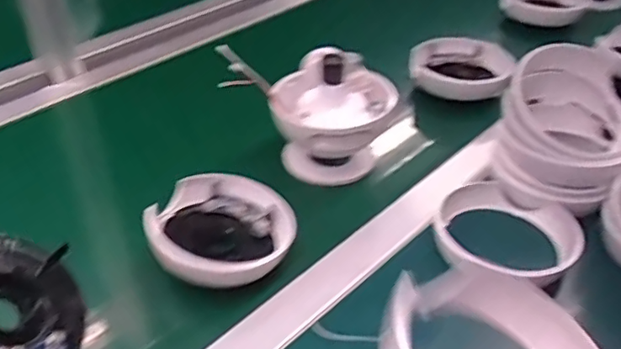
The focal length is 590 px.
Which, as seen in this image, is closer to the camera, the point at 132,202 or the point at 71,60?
the point at 71,60

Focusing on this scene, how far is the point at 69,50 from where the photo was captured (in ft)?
2.42

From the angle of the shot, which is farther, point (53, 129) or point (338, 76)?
point (53, 129)

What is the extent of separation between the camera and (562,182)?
0.54m

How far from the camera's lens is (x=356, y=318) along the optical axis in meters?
0.45

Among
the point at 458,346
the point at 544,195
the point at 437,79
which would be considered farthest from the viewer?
the point at 437,79

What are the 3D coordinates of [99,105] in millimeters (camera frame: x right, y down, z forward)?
(-293, -95, 821)

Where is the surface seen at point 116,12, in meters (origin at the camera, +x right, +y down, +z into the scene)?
(-0.497, -0.414, 1.530)

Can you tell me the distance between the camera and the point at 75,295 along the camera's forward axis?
405 mm

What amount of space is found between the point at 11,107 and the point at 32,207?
0.510 ft

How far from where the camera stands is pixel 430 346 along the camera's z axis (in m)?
0.43

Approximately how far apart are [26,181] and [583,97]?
715 millimetres

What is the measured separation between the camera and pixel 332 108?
0.59m

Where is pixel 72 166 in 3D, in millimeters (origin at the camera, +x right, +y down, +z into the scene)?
(-341, -12, 841)

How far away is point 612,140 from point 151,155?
0.59m

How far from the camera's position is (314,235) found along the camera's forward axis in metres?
0.84

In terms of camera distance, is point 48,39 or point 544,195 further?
point 48,39

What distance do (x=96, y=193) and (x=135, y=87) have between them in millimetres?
168

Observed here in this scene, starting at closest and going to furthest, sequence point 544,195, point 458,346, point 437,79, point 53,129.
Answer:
1. point 458,346
2. point 544,195
3. point 437,79
4. point 53,129

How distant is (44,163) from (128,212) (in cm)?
13.7

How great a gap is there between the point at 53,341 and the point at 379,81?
386 mm

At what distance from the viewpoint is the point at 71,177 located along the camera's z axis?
0.85m

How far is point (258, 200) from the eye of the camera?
52.6 centimetres
